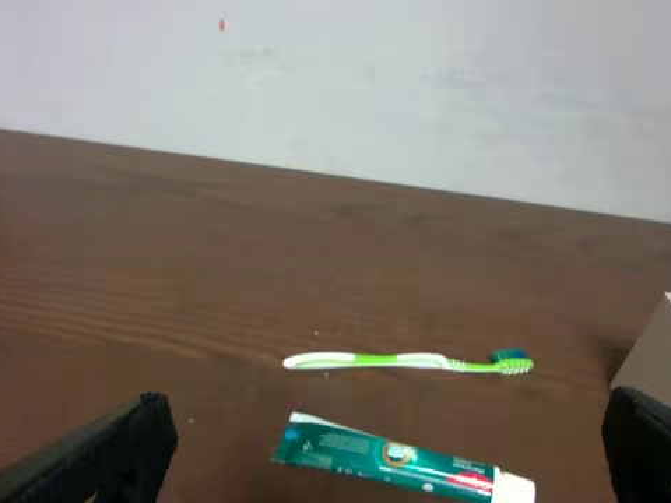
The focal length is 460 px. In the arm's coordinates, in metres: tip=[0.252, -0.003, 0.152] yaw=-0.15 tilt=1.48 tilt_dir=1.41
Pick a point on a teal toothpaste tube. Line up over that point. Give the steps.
Teal toothpaste tube: pixel (326, 446)
Where the gripper would land: below the image
Offset right in the image ~ -0.006 m
Offset up in the image ~ 0.099 m
Image right, in the arm's axes = (cos(yaw), sin(yaw)) = (cos(-0.15), sin(-0.15)) = (0.989, -0.149)
Image up, in the arm's axes = (-sin(yaw), cos(yaw)) = (0.149, 0.989)
Move = offset right * image right + offset up * image up = -0.006 * (0.989, -0.149) + 0.099 * (0.149, 0.989) = (0.009, 0.099) m
New position = tip + move = (0.252, -0.003) + (0.009, 0.099) = (0.261, 0.096) m
Length of the move = sqrt(0.009**2 + 0.099**2) = 0.099 m
Lined up before the move (within 0.02 m)? 0.099 >= 0.02, so no
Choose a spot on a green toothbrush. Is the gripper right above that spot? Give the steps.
Green toothbrush: pixel (509, 361)
Where the gripper would land: below the image
Offset right in the image ~ 0.127 m
Offset up in the image ~ 0.191 m
Image right, in the arm's axes = (cos(yaw), sin(yaw)) = (cos(-0.15), sin(-0.15)) = (0.989, -0.149)
Image up, in the arm's axes = (-sin(yaw), cos(yaw)) = (0.149, 0.989)
Move = offset right * image right + offset up * image up = 0.127 * (0.989, -0.149) + 0.191 * (0.149, 0.989) = (0.154, 0.170) m
New position = tip + move = (0.252, -0.003) + (0.154, 0.170) = (0.406, 0.167) m
Length of the move = sqrt(0.154**2 + 0.170**2) = 0.229 m
Lined up (within 0.02 m)? 0.229 >= 0.02, so no
